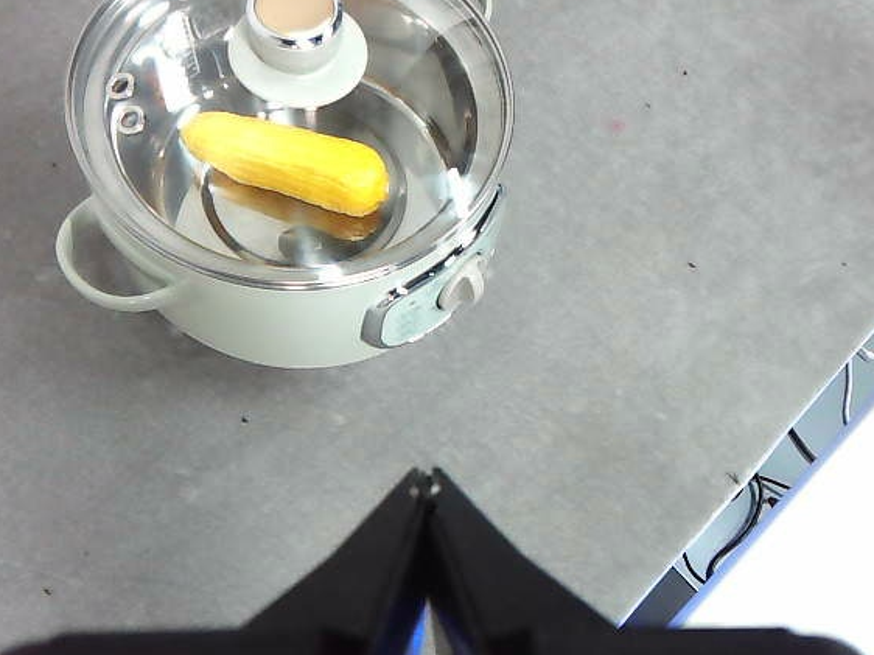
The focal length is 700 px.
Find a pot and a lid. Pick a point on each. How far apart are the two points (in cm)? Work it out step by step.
Pot: pixel (291, 311), depth ~ 37.0 cm
Lid: pixel (430, 70), depth ~ 45.5 cm
Gap in the image plane ~ 17.6 cm
Depth gap = 45.5 - 37.0 = 8.5 cm
Distance = sqrt(gap in the image plane**2 + depth gap**2) = sqrt(17.6**2 + 8.5**2) = 19.5 cm
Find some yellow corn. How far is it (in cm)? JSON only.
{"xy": [288, 159], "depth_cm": 42.9}
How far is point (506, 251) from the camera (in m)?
0.527
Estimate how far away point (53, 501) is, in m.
0.431
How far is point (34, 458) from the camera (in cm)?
43.9
